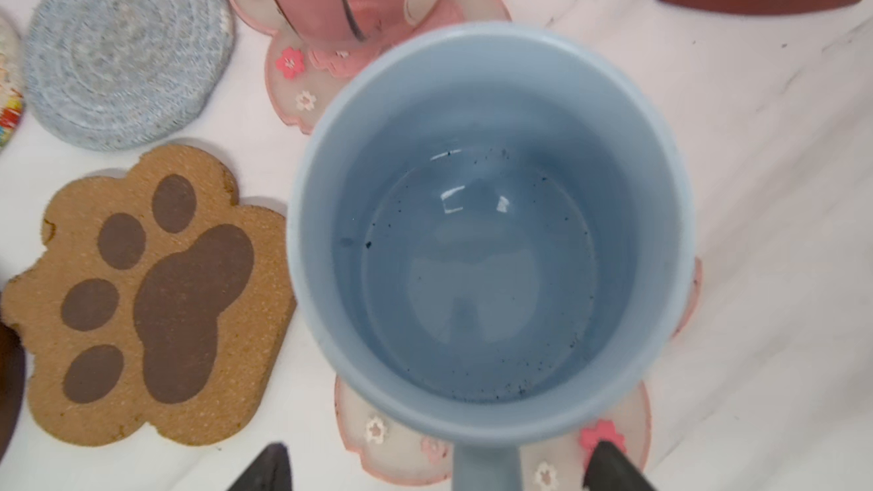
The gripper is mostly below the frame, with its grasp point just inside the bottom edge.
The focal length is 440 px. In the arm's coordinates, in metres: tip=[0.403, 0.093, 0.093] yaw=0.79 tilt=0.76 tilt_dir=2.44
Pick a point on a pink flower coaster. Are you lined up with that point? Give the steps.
Pink flower coaster: pixel (401, 451)
Spot straight below the gripper: (446, 419)
Gap right in the picture ≈ -0.018 m
Gap up in the picture ≈ -0.011 m
Picture right, in the arm's axes = (cos(yaw), sin(yaw)) = (cos(0.79), sin(0.79)) = (0.704, 0.710)
Picture up, in the arm's axes = (-sin(yaw), cos(yaw)) = (-0.710, 0.704)
Move = gap right × picture right + gap up × picture up = -0.018 × (0.704, 0.710) + (-0.011) × (-0.710, 0.704) = (-0.005, -0.021) m
Target = tip + move = (0.403, 0.093) + (-0.005, -0.021) = (0.398, 0.072) m
Distance to move = √((-0.005)² + (-0.021)²) = 0.022 m
Lined up (within 0.02 m)? 0.022 ≥ 0.02, so no
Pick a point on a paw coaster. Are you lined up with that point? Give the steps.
Paw coaster: pixel (147, 299)
Spot straight below the gripper: (446, 419)
Gap right in the picture ≈ -0.123 m
Gap up in the picture ≈ 0.043 m
Picture right, in the arm's axes = (cos(yaw), sin(yaw)) = (cos(0.79), sin(0.79)) = (0.704, 0.710)
Picture up, in the arm's axes = (-sin(yaw), cos(yaw)) = (-0.710, 0.704)
Move = gap right × picture right + gap up × picture up = -0.123 × (0.704, 0.710) + 0.043 × (-0.710, 0.704) = (-0.117, -0.057) m
Target = tip + move = (0.403, 0.093) + (-0.117, -0.057) = (0.286, 0.036) m
Distance to move = √((-0.117)² + (-0.057)²) = 0.130 m
Lined up (within 0.02 m)? 0.130 ≥ 0.02, so no
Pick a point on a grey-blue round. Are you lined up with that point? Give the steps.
Grey-blue round: pixel (127, 45)
Spot straight below the gripper: (446, 419)
Gap right in the picture ≈ -0.152 m
Gap up in the picture ≈ 0.158 m
Picture right, in the arm's axes = (cos(yaw), sin(yaw)) = (cos(0.79), sin(0.79)) = (0.704, 0.710)
Picture up, in the arm's axes = (-sin(yaw), cos(yaw)) = (-0.710, 0.704)
Move = gap right × picture right + gap up × picture up = -0.152 × (0.704, 0.710) + 0.158 × (-0.710, 0.704) = (-0.219, 0.003) m
Target = tip + move = (0.403, 0.093) + (-0.219, 0.003) = (0.184, 0.096) m
Distance to move = √((-0.219)² + 0.003²) = 0.219 m
Lined up (within 0.02 m)? 0.219 ≥ 0.02, so no
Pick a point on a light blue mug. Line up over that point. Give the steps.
Light blue mug: pixel (477, 264)
Spot straight below the gripper: (446, 419)
Gap right in the picture ≈ 0.013 m
Gap up in the picture ≈ 0.055 m
Picture right, in the arm's axes = (cos(yaw), sin(yaw)) = (cos(0.79), sin(0.79)) = (0.704, 0.710)
Picture up, in the arm's axes = (-sin(yaw), cos(yaw)) = (-0.710, 0.704)
Move = gap right × picture right + gap up × picture up = 0.013 × (0.704, 0.710) + 0.055 × (-0.710, 0.704) = (-0.030, 0.048) m
Target = tip + move = (0.403, 0.093) + (-0.030, 0.048) = (0.373, 0.141) m
Distance to move = √((-0.030)² + 0.048²) = 0.057 m
Lined up before the move (within 0.02 m)? 0.057 ≥ 0.02, so no
